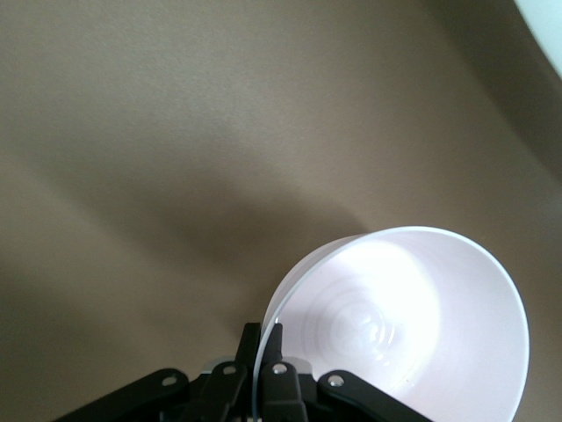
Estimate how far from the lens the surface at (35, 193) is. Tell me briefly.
19.8 centimeters or so.
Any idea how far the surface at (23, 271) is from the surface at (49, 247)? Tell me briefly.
Close to 2.2 centimeters.
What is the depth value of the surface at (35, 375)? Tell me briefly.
Estimated at 22.0 centimeters.
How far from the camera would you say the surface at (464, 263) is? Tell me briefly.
Around 15.2 centimeters.
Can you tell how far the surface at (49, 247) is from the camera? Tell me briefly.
Estimated at 20.5 centimeters.
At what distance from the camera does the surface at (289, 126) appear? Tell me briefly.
That's 21.6 centimeters.
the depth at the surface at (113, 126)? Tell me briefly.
19.8 centimeters from the camera.
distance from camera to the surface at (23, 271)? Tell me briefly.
Looks like 20.5 centimeters.
